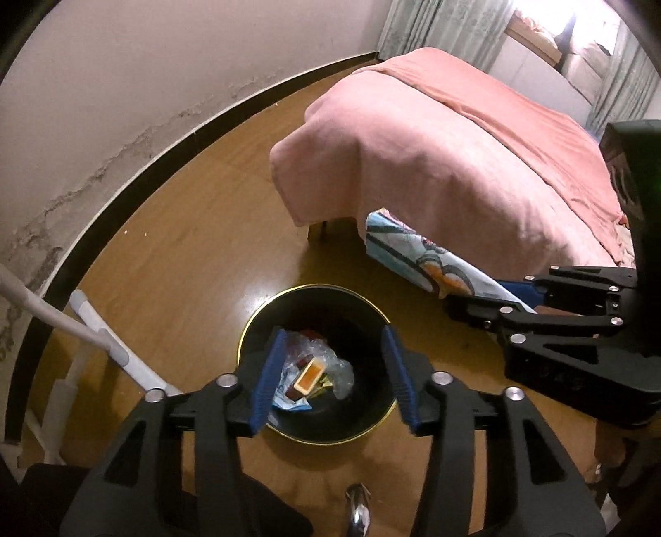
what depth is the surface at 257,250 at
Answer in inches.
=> Roughly 26.7 in from the viewpoint.
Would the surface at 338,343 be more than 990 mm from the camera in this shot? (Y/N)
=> N
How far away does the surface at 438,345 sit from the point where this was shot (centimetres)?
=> Maybe 65.0 cm.
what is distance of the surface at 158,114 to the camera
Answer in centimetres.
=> 54.1 cm.
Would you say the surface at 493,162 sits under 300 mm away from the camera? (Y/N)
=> N
